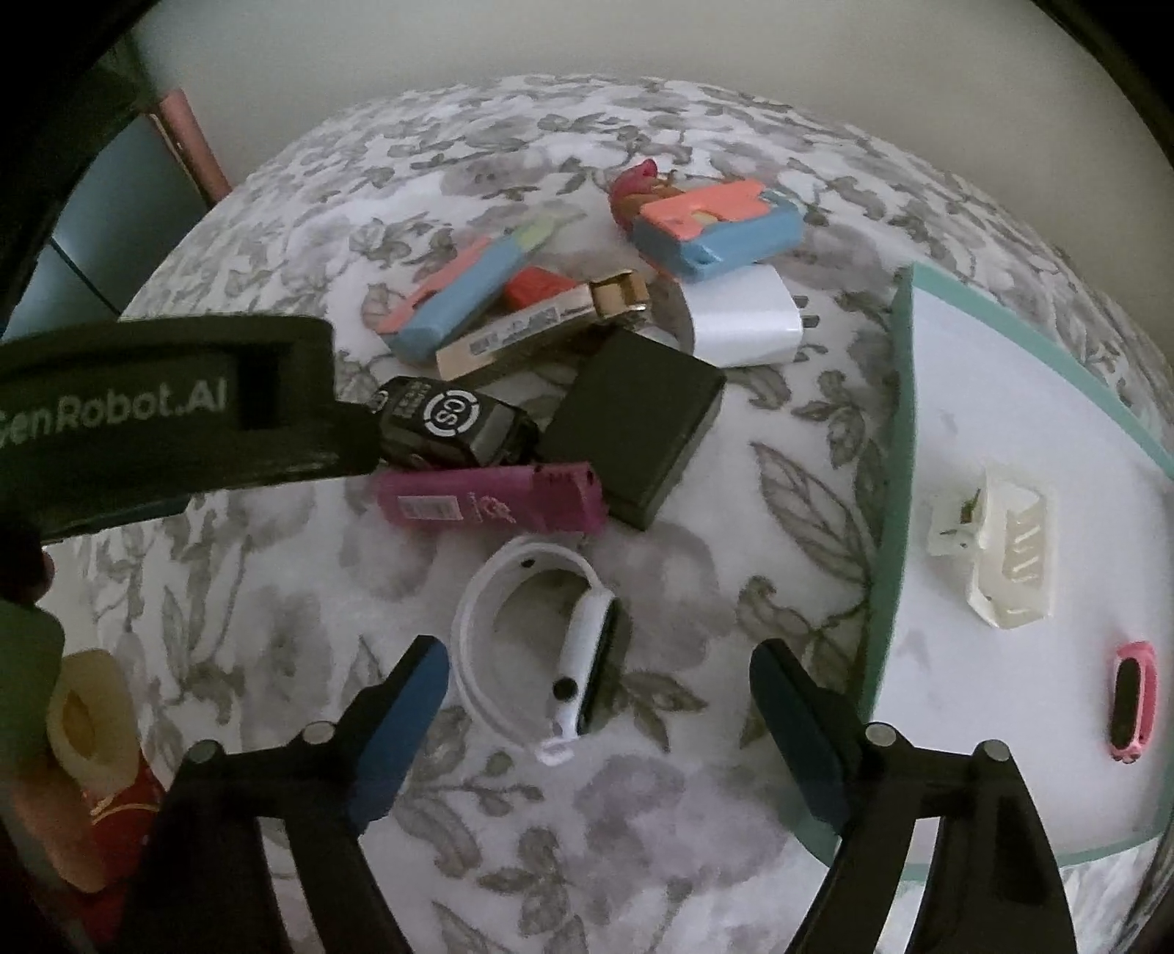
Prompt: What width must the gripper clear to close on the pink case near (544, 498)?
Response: 1.6 cm

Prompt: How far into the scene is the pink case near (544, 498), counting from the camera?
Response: 11.8 cm

